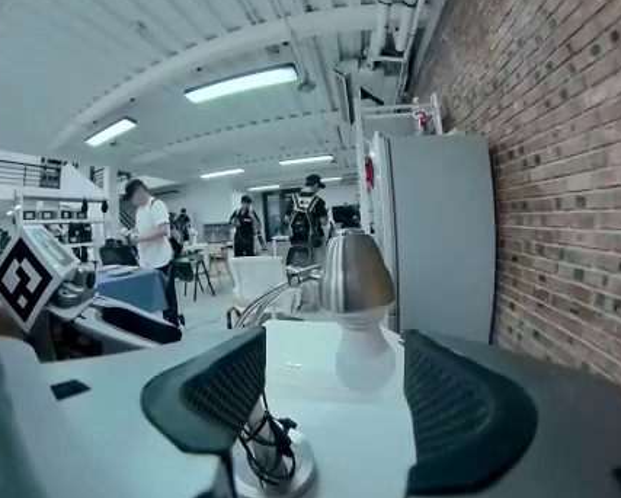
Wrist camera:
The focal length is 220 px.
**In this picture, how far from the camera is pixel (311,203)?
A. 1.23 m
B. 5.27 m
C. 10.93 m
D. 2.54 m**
D.

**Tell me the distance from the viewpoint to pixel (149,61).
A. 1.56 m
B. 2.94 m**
A.

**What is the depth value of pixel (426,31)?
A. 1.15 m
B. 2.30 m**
A.

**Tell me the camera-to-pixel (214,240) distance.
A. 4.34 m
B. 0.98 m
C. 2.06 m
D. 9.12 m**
A.

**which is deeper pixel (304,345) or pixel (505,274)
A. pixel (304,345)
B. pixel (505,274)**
B.

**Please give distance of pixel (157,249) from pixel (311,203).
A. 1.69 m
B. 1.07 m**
A.

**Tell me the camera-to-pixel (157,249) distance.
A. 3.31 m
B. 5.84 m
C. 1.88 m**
C.

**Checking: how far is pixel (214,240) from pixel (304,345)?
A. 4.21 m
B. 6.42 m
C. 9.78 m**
A.

